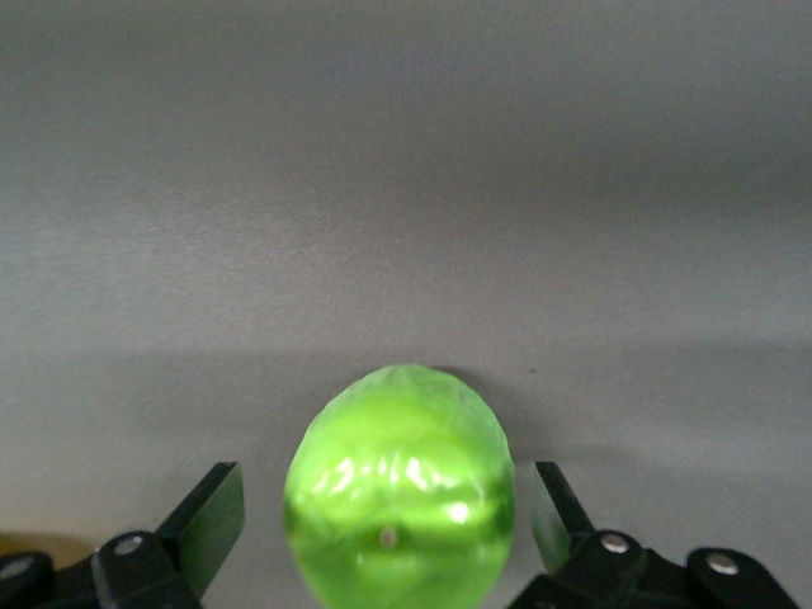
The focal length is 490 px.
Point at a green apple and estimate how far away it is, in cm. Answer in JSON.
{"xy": [399, 489], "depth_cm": 12.3}
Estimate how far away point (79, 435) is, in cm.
19.8
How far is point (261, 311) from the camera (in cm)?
19.1
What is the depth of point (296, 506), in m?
0.133
